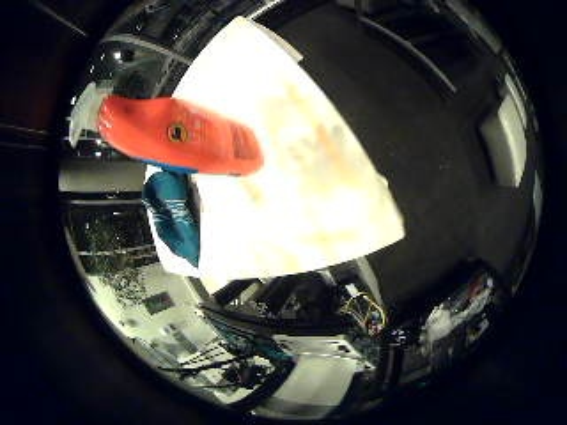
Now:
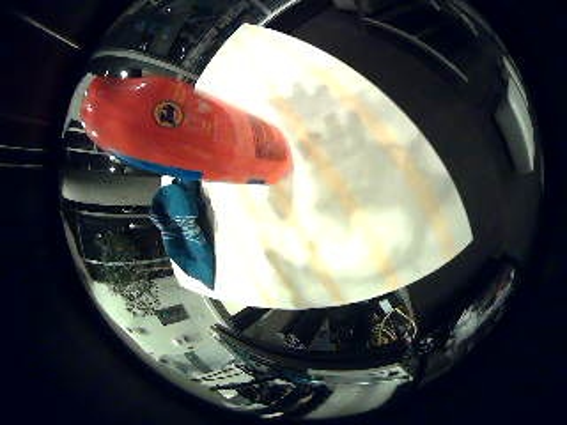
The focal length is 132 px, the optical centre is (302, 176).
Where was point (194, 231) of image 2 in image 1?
[183, 212]
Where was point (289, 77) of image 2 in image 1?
[269, 84]
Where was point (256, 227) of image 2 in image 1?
[234, 209]
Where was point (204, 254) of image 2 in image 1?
[191, 233]
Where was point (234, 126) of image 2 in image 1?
[219, 135]
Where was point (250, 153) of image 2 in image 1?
[230, 154]
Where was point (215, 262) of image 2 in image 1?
[200, 241]
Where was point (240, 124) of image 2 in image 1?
[223, 133]
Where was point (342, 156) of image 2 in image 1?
[300, 158]
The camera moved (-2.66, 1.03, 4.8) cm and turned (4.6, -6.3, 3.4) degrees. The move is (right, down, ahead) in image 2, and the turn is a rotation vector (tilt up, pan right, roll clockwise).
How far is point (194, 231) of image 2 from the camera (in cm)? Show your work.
Same point in image 1: (183, 212)
Lens distortion: too large to triangulate
Estimated depth ≈ 19.9 cm
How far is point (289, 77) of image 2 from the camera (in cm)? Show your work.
Same point in image 1: (269, 84)
Lens distortion: too large to triangulate
Estimated depth ≈ 18.2 cm
